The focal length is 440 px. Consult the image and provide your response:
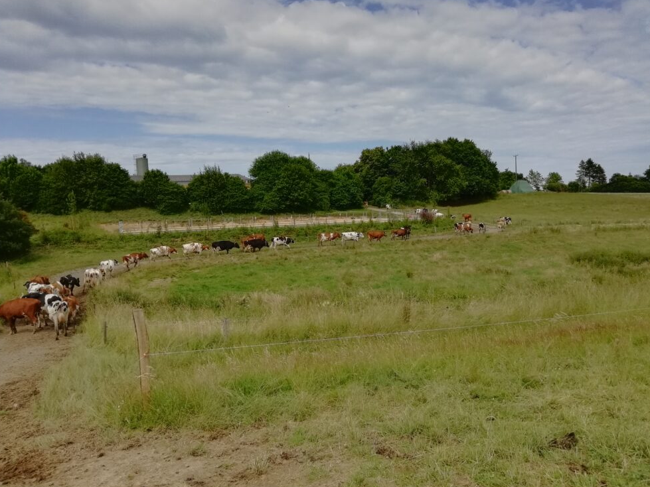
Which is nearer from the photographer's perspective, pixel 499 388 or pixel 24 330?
pixel 499 388

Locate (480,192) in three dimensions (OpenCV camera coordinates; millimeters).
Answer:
(27105, -8972, 76600)

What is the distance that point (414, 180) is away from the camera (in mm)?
73560

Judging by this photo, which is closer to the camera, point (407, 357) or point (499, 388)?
point (499, 388)

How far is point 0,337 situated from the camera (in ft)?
39.9

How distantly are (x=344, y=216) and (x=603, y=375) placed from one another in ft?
159

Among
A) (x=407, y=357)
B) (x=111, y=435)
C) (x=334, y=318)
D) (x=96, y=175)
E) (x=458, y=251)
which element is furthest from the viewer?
(x=96, y=175)

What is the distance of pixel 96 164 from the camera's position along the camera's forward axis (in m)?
54.0

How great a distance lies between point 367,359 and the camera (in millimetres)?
7124

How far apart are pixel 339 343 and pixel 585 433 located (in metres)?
4.85

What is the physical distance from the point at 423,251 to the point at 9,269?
24.1 metres

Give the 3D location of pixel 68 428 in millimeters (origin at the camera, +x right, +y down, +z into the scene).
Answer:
(-3423, 2464, 5947)

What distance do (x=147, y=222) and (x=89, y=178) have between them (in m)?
12.3

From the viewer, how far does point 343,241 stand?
35327 mm

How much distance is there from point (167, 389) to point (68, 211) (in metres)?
54.2

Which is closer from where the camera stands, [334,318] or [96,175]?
[334,318]

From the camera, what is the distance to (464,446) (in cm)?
457

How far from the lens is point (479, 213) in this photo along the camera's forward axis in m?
63.3

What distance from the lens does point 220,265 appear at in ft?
86.6

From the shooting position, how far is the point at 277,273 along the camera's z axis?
76.2 ft

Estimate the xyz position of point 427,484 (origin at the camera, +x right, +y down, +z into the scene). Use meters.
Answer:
(0.94, 2.20, 4.04)

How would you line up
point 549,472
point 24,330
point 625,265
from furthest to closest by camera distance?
1. point 625,265
2. point 24,330
3. point 549,472

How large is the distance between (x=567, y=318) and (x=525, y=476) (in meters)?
6.25
